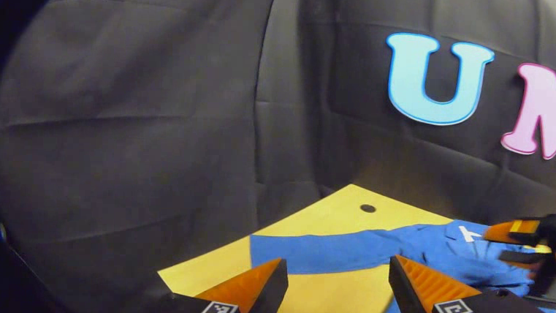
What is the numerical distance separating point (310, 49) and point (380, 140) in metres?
0.449

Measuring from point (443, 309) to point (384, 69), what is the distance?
2.314 feet

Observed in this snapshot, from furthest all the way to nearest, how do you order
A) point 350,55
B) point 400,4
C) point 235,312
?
point 350,55 > point 400,4 > point 235,312

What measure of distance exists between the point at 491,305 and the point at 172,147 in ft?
2.393

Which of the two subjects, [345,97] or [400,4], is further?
[345,97]

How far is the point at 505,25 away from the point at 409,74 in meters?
0.354

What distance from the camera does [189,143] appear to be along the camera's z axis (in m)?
0.682

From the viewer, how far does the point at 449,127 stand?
0.506m

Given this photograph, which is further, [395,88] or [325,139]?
[325,139]

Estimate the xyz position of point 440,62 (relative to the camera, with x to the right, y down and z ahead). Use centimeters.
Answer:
(42.0, -30.0, 47.0)

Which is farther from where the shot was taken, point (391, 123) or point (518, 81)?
point (391, 123)

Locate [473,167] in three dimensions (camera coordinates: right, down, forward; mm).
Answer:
(530, 35, 475)

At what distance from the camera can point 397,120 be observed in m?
0.616

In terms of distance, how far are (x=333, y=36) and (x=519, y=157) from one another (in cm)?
73.5

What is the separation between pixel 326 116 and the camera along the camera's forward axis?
808 millimetres

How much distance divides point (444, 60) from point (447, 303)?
66.1cm

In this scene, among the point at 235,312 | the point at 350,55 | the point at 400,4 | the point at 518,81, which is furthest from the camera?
the point at 350,55

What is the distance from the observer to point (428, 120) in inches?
21.26

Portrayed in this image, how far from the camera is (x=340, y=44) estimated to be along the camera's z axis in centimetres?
68.5

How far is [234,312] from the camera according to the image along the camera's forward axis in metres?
0.070

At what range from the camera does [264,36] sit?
2.339 ft

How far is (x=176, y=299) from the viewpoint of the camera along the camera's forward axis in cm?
7.6

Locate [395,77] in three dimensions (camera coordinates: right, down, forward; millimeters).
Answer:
(328, -268, 580)
